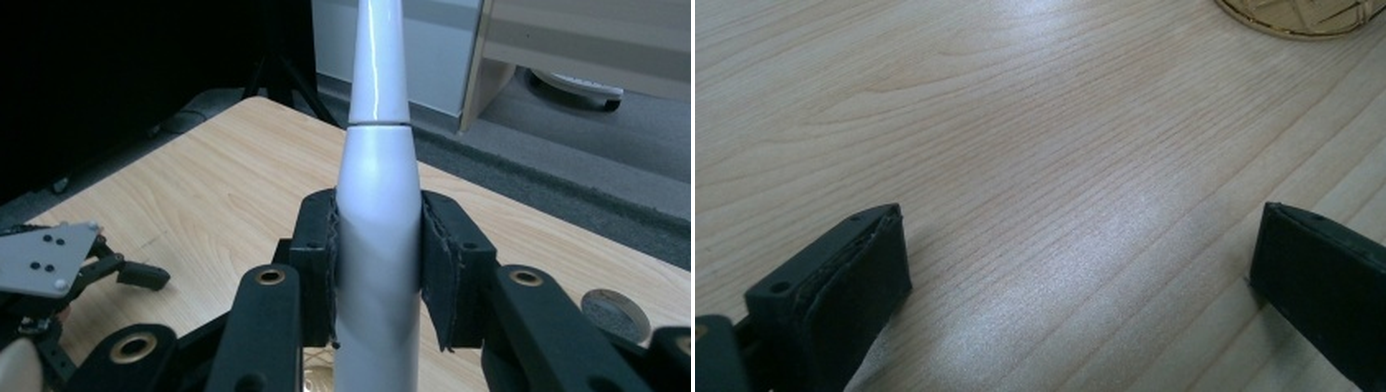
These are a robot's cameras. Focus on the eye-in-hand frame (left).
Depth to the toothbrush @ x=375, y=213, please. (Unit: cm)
Roughly 8.9 centimeters.
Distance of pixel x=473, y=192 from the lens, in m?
About 0.410 meters from the camera.
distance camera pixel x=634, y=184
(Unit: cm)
Roughly 120.3 centimeters from the viewpoint.
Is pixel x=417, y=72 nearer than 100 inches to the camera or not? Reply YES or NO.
YES
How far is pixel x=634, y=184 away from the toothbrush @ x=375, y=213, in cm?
It comes to 147.5 centimeters.
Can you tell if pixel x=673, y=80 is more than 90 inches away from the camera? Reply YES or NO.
NO
